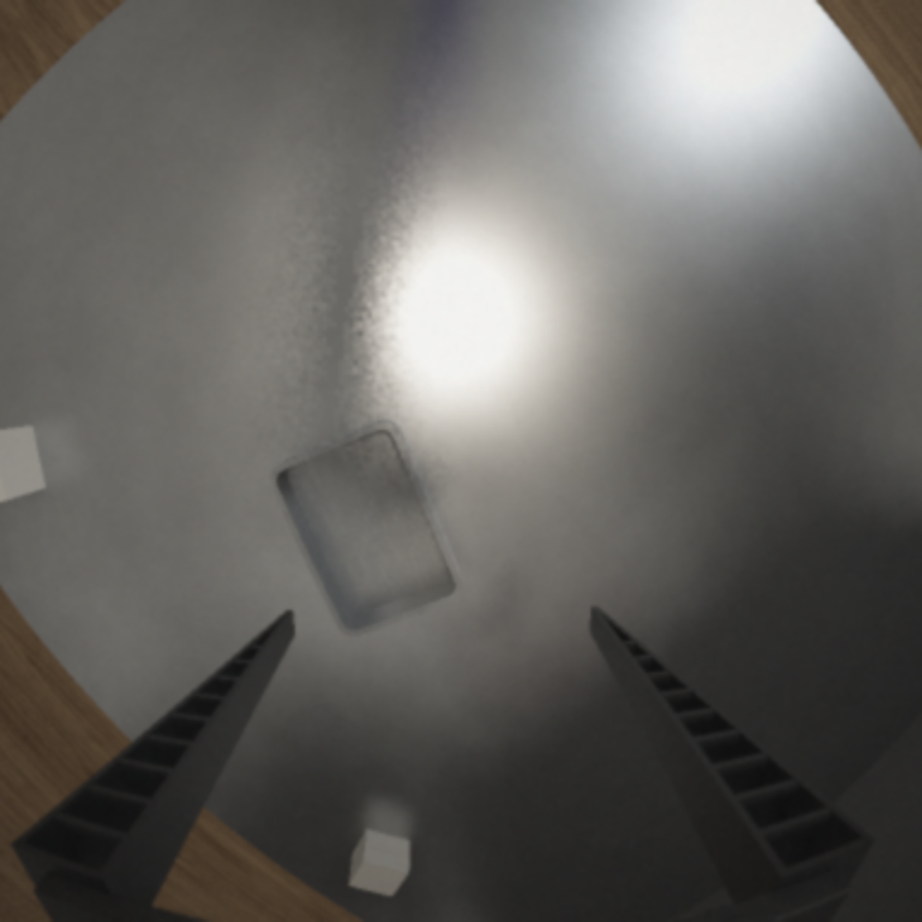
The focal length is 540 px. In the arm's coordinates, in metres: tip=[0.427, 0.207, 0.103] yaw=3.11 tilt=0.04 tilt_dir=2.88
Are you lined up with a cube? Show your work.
Cube: pixel (380, 863)
Going straight down, the gripper lands at: (432, 526)
Error right in the image ≈ -0.040 m
Error up in the image ≈ -0.244 m
Image right, in the arm's axes = (cos(yaw), sin(yaw)) = (cos(3.11), sin(3.11)) = (-1.000, 0.032)
Image up, in the arm's axes = (-sin(yaw), cos(yaw)) = (-0.032, -1.000)
Move = error right · image right + error up · image up = -0.040 · (-1.000, 0.032) + (-0.244) · (-0.032, -1.000) = (0.048, 0.243) m
Target = tip + move = (0.427, 0.207) + (0.048, 0.243) = (0.475, 0.450) m
Distance to move = √(0.048² + 0.243²) = 0.248 m
Lined up (within 0.02 m)? 0.248 ≥ 0.02, so no
